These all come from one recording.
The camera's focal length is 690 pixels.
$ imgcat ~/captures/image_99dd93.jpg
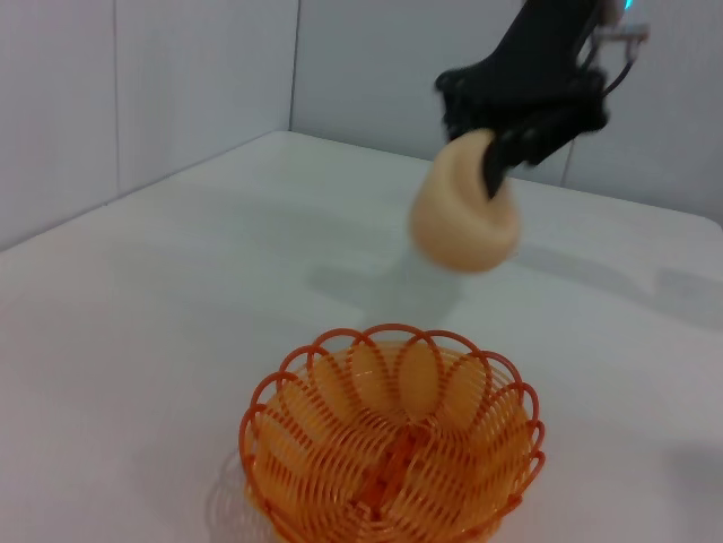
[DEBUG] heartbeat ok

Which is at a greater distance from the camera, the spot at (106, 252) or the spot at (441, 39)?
The spot at (441, 39)

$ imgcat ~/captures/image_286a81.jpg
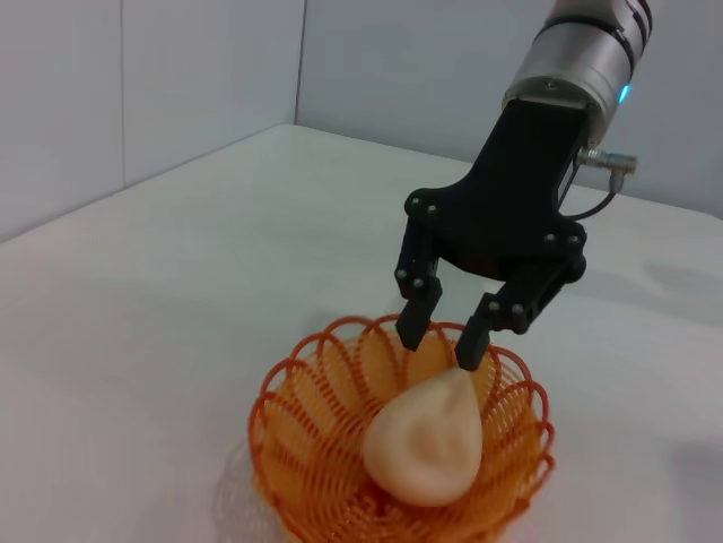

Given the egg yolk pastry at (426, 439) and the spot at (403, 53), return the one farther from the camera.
The spot at (403, 53)

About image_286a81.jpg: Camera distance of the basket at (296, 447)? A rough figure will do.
14 inches

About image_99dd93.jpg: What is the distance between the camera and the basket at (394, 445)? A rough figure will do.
16 inches

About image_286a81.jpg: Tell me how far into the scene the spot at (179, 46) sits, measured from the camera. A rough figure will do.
27 inches

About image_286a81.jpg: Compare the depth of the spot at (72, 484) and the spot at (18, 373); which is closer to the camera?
The spot at (72, 484)

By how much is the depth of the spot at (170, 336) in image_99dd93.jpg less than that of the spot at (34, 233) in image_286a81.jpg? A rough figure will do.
3 inches

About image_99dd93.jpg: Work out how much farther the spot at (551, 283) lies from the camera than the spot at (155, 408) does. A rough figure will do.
9 inches

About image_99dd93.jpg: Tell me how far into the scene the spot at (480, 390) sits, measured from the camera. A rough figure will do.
16 inches

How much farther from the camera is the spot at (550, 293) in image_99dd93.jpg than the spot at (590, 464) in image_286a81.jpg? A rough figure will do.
8 inches

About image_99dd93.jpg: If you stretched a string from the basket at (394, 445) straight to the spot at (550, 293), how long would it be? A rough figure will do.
11 inches

